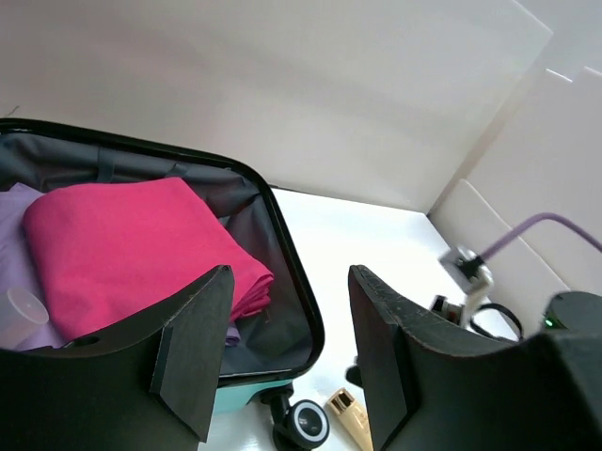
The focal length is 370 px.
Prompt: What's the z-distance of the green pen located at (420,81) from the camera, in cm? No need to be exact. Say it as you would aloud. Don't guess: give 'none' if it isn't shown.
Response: none

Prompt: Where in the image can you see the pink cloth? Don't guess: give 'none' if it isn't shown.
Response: (132,244)

